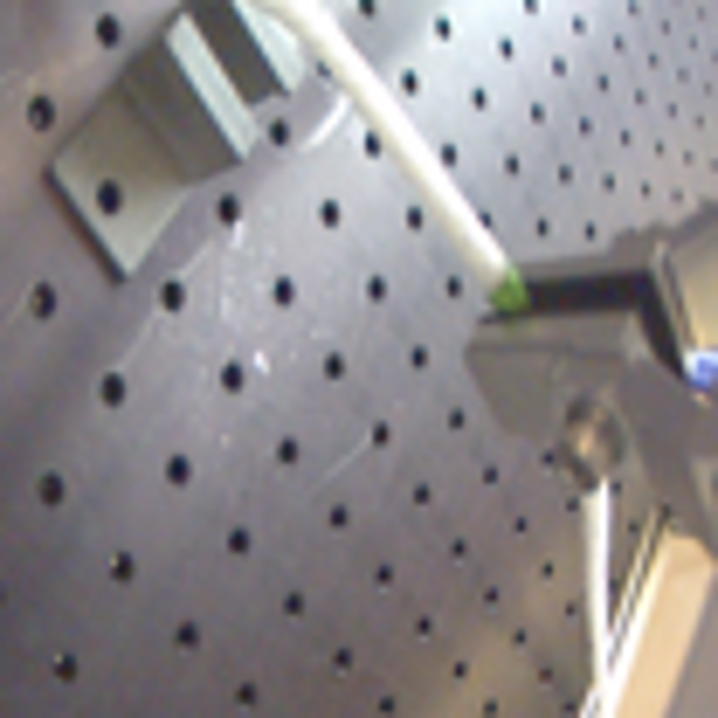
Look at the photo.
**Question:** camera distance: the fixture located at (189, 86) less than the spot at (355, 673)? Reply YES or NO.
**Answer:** YES

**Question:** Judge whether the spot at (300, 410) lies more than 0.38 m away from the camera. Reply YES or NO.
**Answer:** NO

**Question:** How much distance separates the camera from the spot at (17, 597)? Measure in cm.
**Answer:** around 16.2 cm

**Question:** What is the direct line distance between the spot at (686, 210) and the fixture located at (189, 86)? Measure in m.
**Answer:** around 0.301 m

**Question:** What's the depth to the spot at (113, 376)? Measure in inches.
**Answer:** around 7.2 in

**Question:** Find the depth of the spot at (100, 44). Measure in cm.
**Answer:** around 17.3 cm

